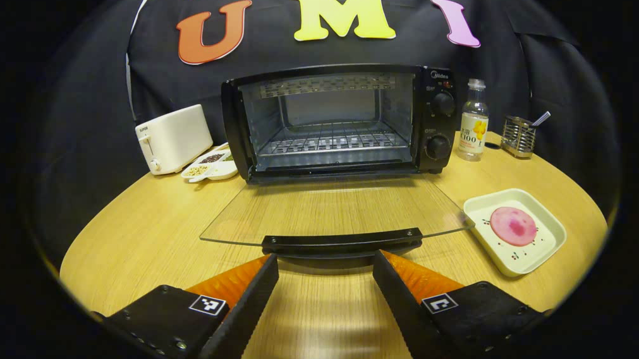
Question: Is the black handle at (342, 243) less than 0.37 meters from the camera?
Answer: Yes.

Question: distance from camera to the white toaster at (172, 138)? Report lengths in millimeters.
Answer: 377 millimeters.

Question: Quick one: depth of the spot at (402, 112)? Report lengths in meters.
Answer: 0.286 meters.

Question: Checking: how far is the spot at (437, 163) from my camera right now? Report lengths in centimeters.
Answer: 27.6 centimeters.

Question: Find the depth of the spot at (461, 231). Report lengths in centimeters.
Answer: 18.1 centimeters.

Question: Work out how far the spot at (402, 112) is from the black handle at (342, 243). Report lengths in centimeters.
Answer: 25.0 centimeters.

